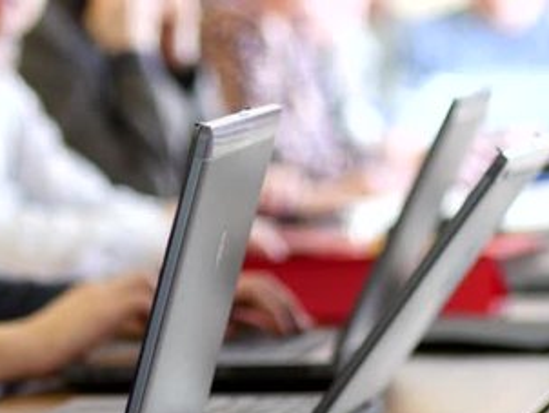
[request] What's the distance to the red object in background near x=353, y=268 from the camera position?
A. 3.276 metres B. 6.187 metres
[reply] A
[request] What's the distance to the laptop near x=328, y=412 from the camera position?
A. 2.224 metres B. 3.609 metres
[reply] A
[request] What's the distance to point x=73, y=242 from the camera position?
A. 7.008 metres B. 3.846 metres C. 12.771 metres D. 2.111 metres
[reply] B
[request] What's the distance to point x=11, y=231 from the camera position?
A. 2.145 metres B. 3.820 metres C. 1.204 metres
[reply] B
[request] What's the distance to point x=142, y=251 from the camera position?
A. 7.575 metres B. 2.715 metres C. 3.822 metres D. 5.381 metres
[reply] C
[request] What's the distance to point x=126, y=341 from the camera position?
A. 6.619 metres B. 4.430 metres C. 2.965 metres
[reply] C
